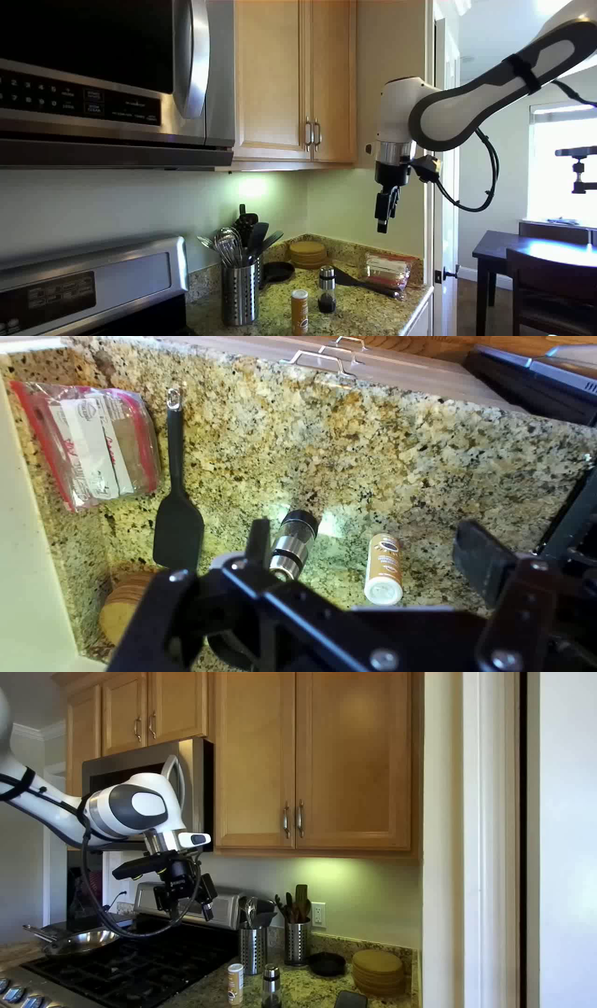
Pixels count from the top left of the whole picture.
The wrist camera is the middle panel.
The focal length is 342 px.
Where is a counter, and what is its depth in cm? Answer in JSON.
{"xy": [427, 485], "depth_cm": 49.6}
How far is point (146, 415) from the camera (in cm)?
52.5
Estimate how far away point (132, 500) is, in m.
0.630
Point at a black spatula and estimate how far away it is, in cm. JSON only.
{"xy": [177, 522], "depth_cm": 62.4}
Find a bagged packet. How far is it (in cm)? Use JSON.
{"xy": [93, 446], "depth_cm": 49.9}
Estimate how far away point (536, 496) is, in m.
0.469
